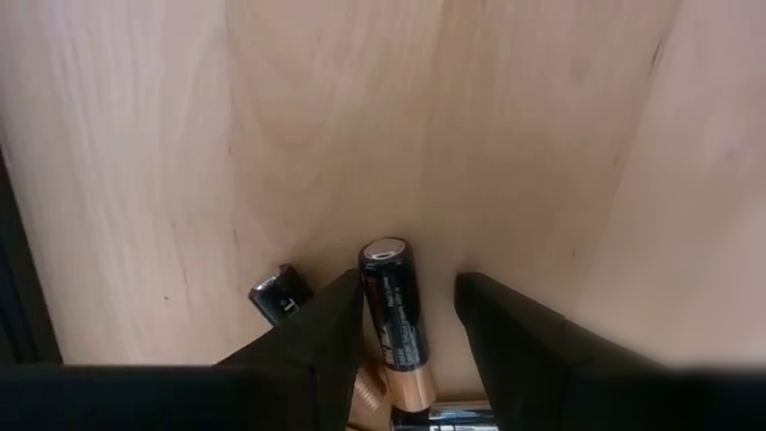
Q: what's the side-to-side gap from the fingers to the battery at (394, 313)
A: 0.8 centimetres left
